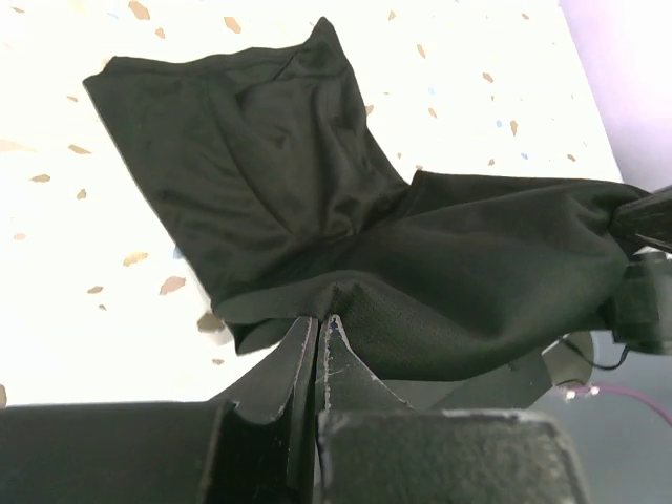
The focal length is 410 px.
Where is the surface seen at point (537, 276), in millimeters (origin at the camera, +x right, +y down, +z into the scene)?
(84, 9, 176)

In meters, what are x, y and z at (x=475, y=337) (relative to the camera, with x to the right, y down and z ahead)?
(0.054, 0.033, 0.166)

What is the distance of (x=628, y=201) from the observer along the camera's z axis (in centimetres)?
20.5

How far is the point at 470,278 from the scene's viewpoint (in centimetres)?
18.0

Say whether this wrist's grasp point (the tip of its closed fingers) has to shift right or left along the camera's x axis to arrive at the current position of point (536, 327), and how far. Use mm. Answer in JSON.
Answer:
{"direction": "right", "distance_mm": 91}

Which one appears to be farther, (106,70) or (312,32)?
(312,32)

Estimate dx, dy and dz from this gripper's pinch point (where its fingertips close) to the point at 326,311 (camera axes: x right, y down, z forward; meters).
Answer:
(0.002, -0.004, 0.001)

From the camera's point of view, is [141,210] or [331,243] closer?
[141,210]

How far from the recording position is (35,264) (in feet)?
0.834

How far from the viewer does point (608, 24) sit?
565 mm

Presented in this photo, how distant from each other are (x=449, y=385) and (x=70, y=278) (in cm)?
31.6

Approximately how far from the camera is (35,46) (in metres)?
0.273

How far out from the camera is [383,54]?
0.413m

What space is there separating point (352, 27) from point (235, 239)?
9.74 inches

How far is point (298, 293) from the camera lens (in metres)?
0.157

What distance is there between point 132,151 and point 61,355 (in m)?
0.143

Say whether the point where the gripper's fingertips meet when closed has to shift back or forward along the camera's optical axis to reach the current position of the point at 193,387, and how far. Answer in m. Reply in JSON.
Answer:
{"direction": "forward", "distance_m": 0.137}

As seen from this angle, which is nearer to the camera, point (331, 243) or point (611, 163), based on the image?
point (331, 243)

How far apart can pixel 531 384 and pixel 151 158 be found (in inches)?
16.38

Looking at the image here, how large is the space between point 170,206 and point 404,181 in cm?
20.7

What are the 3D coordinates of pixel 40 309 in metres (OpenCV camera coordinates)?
(-0.188, 0.034, 0.252)

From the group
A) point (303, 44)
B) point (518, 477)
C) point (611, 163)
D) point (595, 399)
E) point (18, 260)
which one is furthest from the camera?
point (611, 163)

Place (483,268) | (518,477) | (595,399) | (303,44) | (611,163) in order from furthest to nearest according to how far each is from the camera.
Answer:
(611,163)
(595,399)
(303,44)
(483,268)
(518,477)

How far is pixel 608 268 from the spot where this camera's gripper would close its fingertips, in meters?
0.134

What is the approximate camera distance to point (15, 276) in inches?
9.80

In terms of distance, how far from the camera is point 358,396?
0.077 meters
